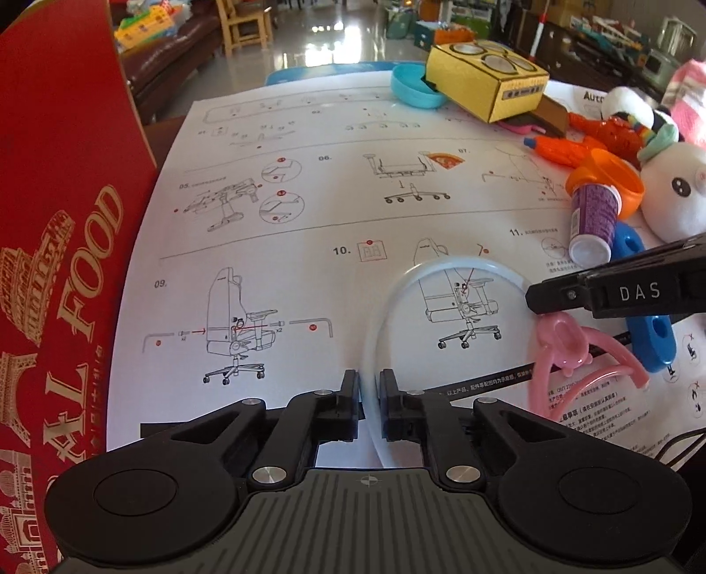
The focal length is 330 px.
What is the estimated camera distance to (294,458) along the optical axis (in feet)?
0.217

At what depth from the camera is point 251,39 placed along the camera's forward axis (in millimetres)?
1800

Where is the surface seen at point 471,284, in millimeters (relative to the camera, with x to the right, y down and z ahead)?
(68, -11, 206)

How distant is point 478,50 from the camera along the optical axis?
0.872 ft

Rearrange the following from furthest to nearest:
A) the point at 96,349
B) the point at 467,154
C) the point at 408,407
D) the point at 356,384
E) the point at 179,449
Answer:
the point at 467,154
the point at 96,349
the point at 356,384
the point at 408,407
the point at 179,449

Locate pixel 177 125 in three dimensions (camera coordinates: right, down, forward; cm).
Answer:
(-25.1, -23.3, 34.1)

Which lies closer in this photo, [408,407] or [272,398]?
[408,407]

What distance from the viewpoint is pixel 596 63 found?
3.770 feet

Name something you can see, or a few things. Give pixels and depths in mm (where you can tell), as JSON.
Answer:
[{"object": "printed instruction sheet", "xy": [309, 229], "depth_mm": 227}, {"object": "pink earpieces", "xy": [566, 341], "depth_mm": 174}, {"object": "white plush", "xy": [676, 195]}, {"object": "red box", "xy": [57, 266]}]

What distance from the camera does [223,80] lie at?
1.572m

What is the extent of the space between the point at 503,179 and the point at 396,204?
0.111m

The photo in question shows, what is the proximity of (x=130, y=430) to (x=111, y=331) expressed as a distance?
0.244ft

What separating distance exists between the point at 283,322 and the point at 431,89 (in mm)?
309

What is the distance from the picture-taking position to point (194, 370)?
0.172 m

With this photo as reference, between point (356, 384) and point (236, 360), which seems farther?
point (236, 360)

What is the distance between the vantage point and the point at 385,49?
1.874 metres

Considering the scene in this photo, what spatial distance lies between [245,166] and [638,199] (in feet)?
1.162

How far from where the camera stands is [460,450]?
6.9 cm
